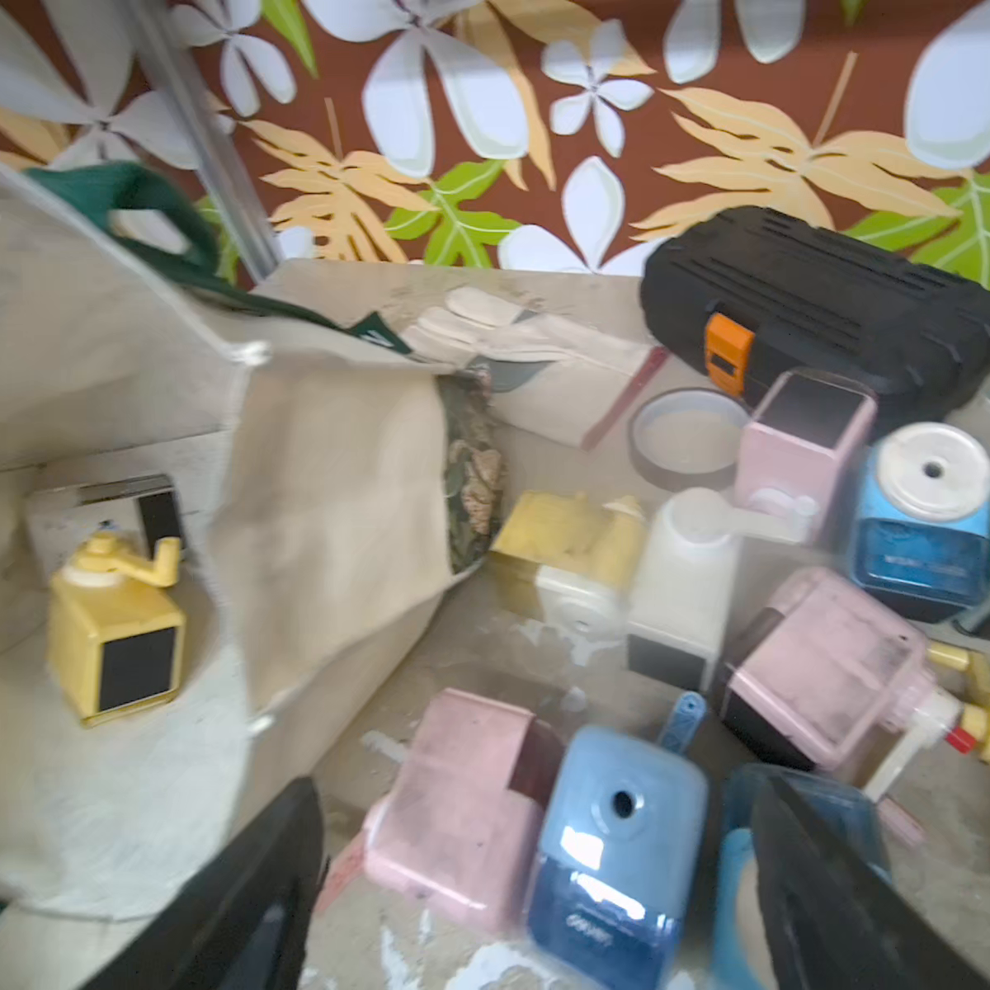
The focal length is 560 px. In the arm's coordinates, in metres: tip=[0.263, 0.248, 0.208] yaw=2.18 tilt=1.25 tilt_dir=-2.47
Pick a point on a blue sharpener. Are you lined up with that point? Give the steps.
Blue sharpener: at (609, 850)
Spot straight below the gripper: (601, 945)
Error right in the picture ~ 0.006 m
Error up in the picture ~ 0.024 m
Picture right, in the arm's axes = (cos(yaw), sin(yaw)) = (cos(2.18), sin(2.18)) = (-0.572, 0.820)
Picture up, in the arm's axes = (-sin(yaw), cos(yaw)) = (-0.820, -0.572)
Move = error right * picture right + error up * picture up = 0.006 * (-0.572, 0.820) + 0.024 * (-0.820, -0.572) = (-0.023, -0.009) m
New position = tip + move = (0.263, 0.248) + (-0.023, -0.009) = (0.240, 0.239) m
Length of the move = sqrt((-0.023)**2 + (-0.009)**2) = 0.025 m
Lined up (within 0.02 m)? 0.025 >= 0.02, so no
